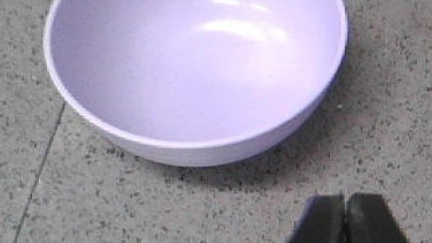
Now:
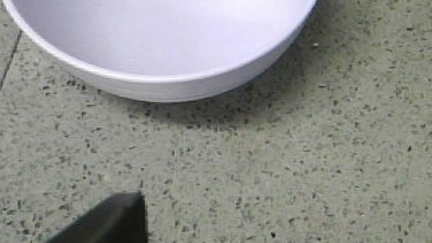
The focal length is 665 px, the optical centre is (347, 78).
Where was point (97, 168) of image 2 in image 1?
[135, 232]
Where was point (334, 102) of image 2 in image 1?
[359, 161]
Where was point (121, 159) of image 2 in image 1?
[158, 222]
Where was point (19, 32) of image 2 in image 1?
[63, 105]
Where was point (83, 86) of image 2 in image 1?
[122, 154]
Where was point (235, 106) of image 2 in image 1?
[265, 168]
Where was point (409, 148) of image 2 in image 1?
out of view
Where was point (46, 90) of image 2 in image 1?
[87, 159]
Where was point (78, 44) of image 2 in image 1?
[118, 115]
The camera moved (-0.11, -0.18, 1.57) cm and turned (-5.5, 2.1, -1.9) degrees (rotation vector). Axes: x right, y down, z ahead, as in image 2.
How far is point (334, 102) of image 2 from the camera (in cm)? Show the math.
Same point in image 1: (359, 161)
Lens distortion: small
With the camera's turn undone = (359, 161) rotated by (5.5, -2.1, 1.9) degrees = (333, 97)
Disparity in y = 97 - 102 = -5 px, too small to triangulate
Depth by eye ~ 31.6 cm
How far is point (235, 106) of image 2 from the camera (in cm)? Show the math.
Same point in image 1: (265, 168)
Lens distortion: small
With the camera's turn undone = (265, 168) rotated by (5.5, -2.1, 1.9) degrees = (239, 101)
Disparity in y = 101 - 106 = -5 px, too small to triangulate
Depth by eye ~ 30.7 cm
